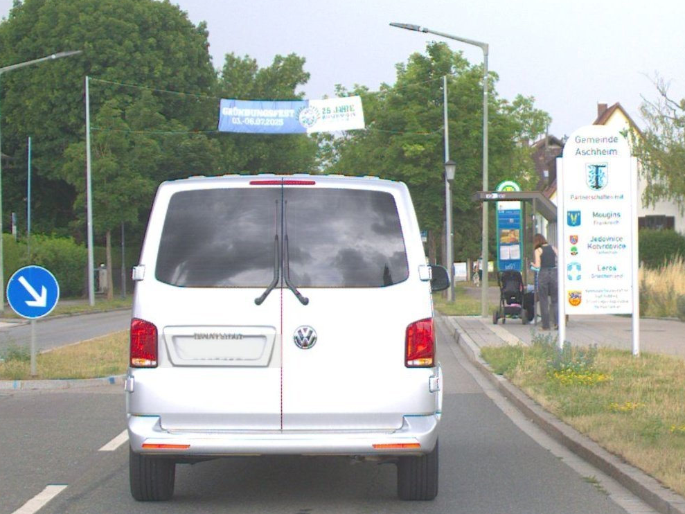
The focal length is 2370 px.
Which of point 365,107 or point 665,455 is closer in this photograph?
point 665,455

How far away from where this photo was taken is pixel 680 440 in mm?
17430

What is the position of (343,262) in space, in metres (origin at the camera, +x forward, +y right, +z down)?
(13.41, 0.00, 0.03)

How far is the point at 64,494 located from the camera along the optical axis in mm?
14807

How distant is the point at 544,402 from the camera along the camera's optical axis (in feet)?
74.0

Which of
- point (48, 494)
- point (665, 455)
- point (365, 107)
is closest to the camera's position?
point (48, 494)

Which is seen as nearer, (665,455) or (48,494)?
(48,494)

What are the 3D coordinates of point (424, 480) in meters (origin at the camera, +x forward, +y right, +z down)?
(13.39, 0.46, 1.25)

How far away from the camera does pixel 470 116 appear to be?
76.3 m

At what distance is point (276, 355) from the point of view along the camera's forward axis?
13.3 metres

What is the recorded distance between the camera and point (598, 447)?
17.5 meters

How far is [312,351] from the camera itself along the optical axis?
13.3 meters

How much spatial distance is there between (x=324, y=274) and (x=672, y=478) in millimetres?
2895

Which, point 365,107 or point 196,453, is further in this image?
point 365,107

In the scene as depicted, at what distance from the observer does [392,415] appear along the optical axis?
1334 cm

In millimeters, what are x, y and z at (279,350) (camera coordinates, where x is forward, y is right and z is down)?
(13242, -351, 519)

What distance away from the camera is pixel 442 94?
7631 cm

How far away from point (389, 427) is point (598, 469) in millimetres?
3720

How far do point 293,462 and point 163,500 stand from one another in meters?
0.86

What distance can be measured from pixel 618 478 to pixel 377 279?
339cm

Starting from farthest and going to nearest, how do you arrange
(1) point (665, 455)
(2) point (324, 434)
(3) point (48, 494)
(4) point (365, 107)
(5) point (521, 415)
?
(4) point (365, 107), (5) point (521, 415), (1) point (665, 455), (3) point (48, 494), (2) point (324, 434)

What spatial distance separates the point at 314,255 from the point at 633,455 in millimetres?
3943

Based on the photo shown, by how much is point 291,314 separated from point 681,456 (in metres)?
3.91
